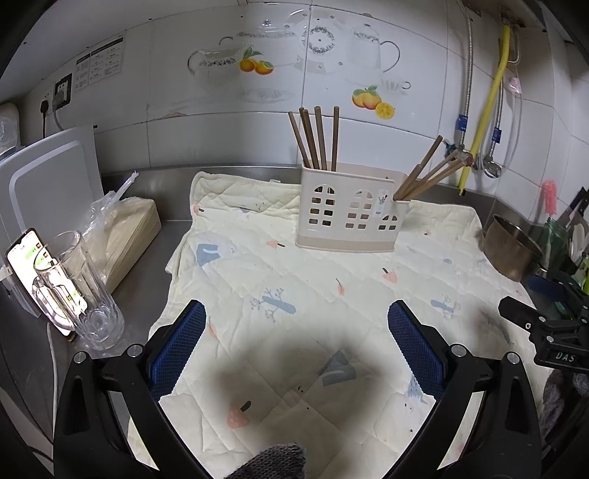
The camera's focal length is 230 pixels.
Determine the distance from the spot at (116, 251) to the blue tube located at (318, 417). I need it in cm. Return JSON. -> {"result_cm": null}
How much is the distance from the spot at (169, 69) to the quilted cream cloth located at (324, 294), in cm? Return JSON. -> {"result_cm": 51.6}
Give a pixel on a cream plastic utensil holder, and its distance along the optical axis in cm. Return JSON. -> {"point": [350, 213], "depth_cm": 36.6}
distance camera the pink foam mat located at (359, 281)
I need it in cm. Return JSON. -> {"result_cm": null}
